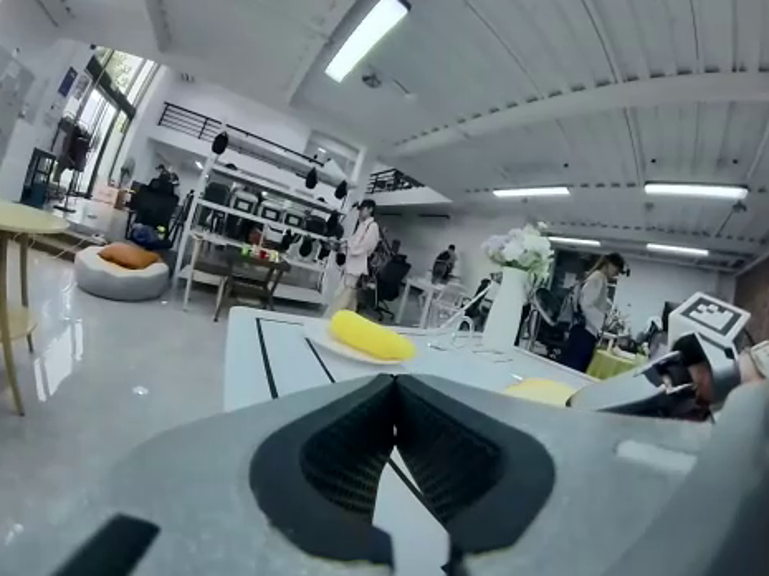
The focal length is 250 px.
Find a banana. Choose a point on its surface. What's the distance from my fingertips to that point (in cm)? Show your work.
Where the fingertips would meet: pixel (411, 368), depth ≈ 11.0 cm
Banana: pixel (369, 336), depth ≈ 40.5 cm
Forward = object depth − fingertip depth = 40.5 − 11.0 = 29.5 cm
Right of the fingertips ≈ -5.0 cm
Down from the fingertips ≈ 8.6 cm
Total distance = √(forward² + right² + down²) = √(29.5² + (-5.0)² + 8.6²) = 31.1 cm
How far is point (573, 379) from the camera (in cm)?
51.5
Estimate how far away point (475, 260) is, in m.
4.704
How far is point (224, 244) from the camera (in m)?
2.238
